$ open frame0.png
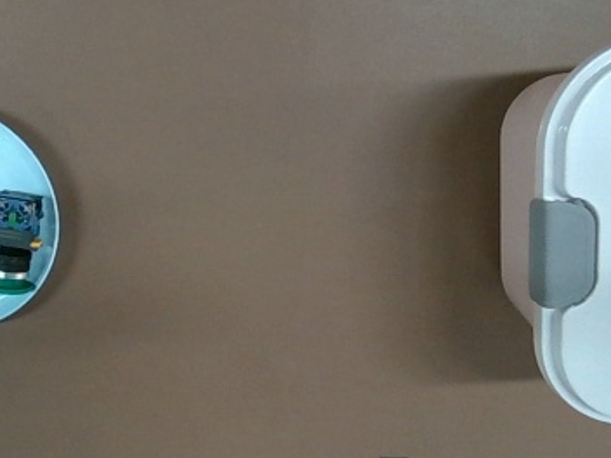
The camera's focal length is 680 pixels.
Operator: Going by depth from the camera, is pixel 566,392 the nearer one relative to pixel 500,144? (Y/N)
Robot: Y
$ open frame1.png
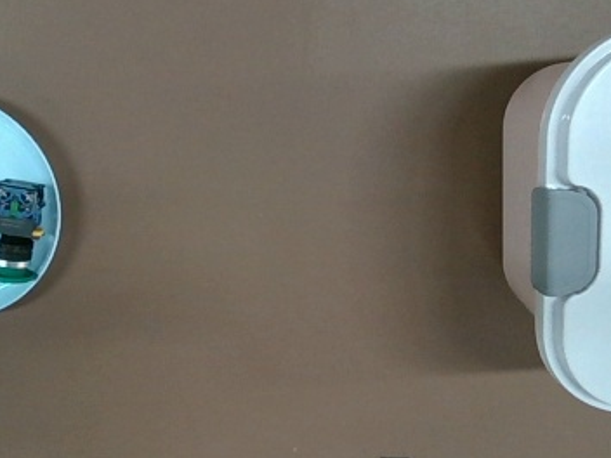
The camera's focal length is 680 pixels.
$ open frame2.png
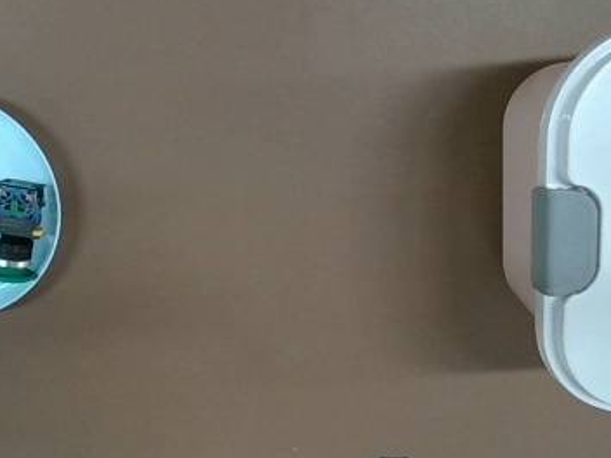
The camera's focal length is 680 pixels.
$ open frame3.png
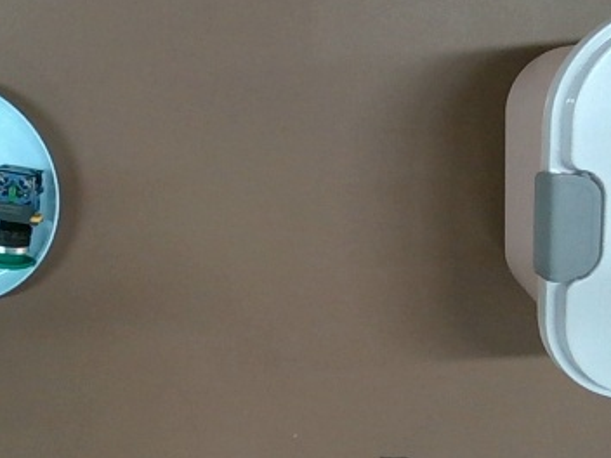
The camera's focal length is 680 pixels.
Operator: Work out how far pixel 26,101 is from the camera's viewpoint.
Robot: Looks like 501 millimetres.
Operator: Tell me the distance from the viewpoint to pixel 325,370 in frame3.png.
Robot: Depth: 583 millimetres.
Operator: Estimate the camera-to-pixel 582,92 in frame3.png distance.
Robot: It's about 386 millimetres away.
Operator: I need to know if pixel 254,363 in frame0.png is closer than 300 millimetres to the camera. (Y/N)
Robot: N
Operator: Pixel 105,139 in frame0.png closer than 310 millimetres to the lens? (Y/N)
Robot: N
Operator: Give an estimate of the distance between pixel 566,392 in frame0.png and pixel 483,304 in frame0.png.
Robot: Approximately 150 millimetres.
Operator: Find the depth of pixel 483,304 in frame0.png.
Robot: 579 millimetres.
